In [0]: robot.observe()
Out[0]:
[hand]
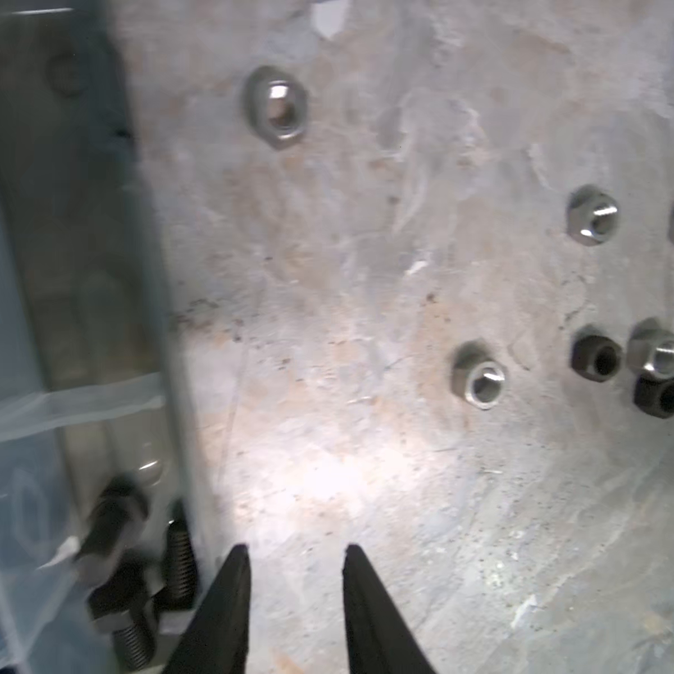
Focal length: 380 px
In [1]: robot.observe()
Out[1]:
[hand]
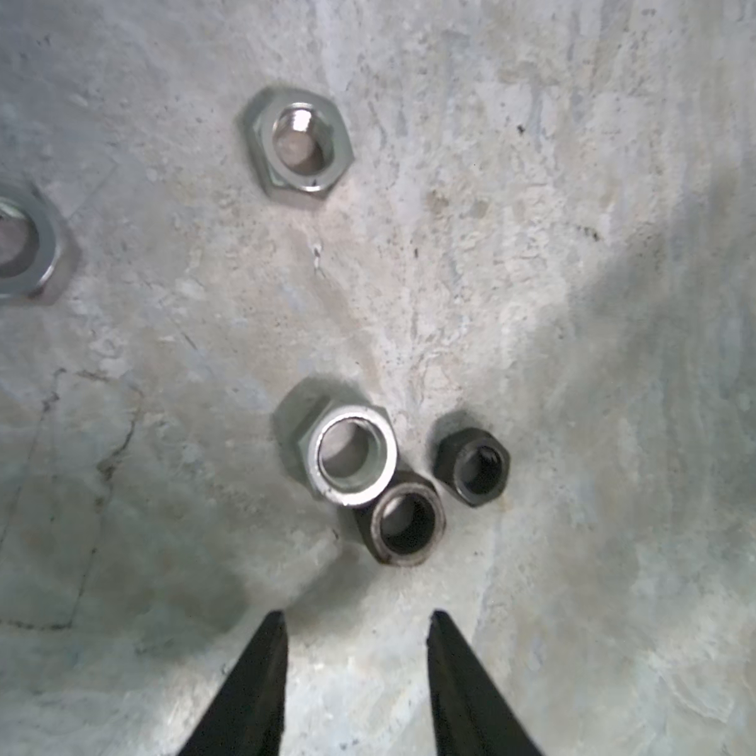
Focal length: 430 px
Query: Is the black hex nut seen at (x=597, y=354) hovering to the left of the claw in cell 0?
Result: nope
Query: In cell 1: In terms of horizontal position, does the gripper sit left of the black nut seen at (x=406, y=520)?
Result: yep
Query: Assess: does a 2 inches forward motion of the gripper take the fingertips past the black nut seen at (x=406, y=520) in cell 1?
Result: yep
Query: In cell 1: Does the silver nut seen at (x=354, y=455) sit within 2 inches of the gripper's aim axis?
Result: yep
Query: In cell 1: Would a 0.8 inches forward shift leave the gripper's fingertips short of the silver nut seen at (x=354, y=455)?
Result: yep
